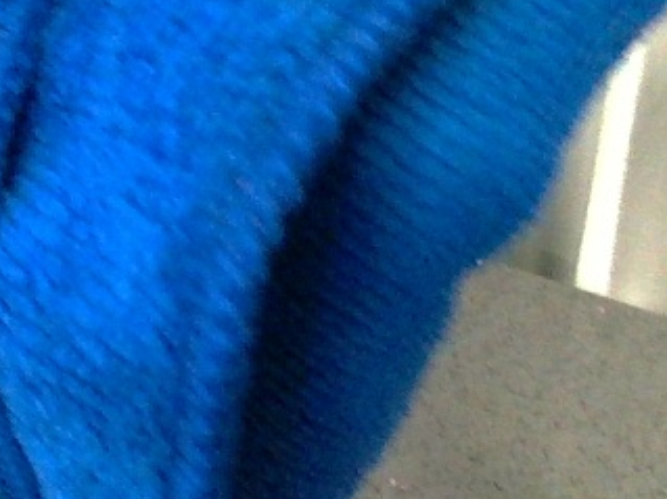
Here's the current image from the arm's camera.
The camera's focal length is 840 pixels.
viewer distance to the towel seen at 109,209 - 0.073 metres
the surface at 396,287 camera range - 0.079 metres
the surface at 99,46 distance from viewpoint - 0.075 metres
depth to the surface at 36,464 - 0.083 metres
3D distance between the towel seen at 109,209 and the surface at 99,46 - 0.015 metres
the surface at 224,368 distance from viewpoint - 0.072 metres
